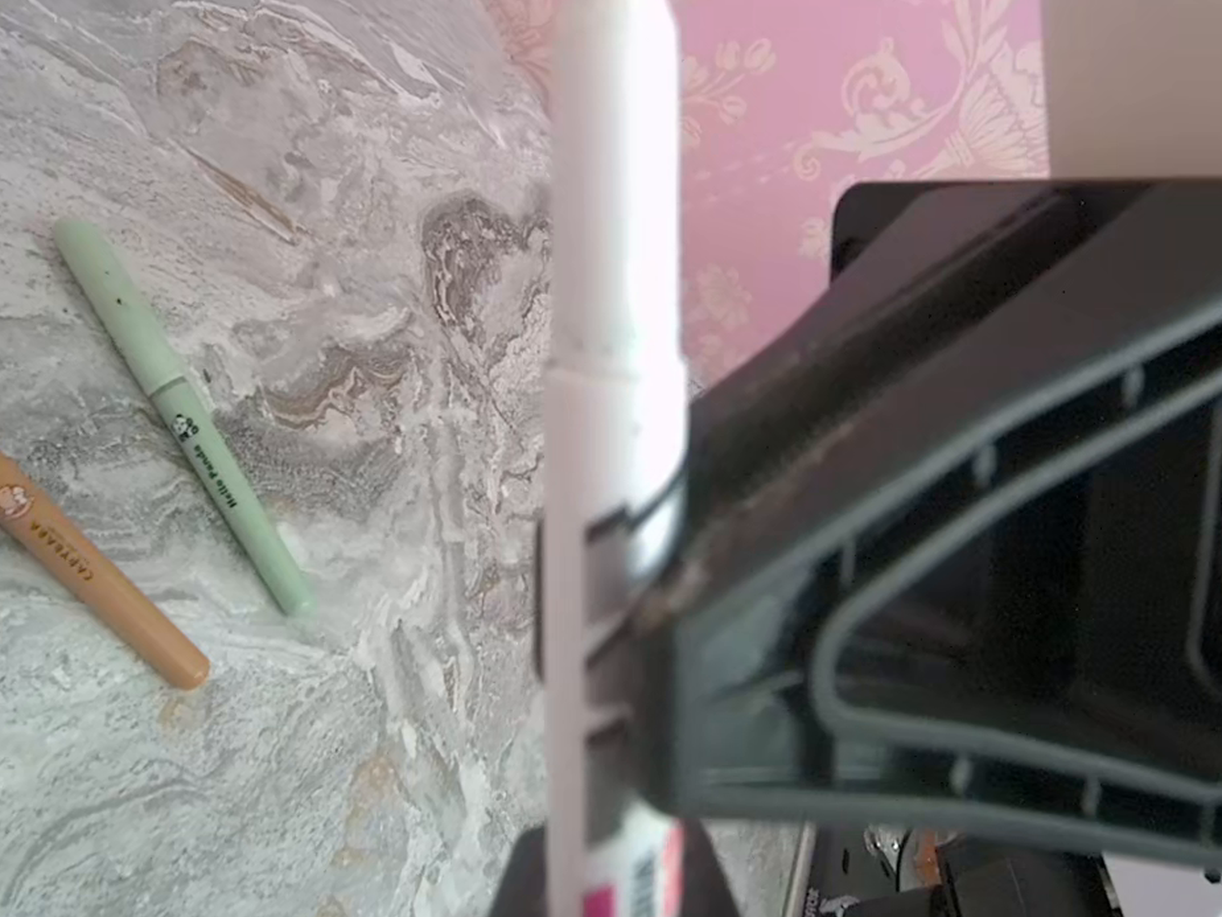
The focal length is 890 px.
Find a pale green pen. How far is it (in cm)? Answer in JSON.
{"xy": [95, 263], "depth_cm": 28.0}
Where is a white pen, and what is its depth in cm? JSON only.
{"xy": [616, 395], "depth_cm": 5.7}
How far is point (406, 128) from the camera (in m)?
0.482
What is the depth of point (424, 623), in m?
0.339
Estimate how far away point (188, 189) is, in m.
0.340
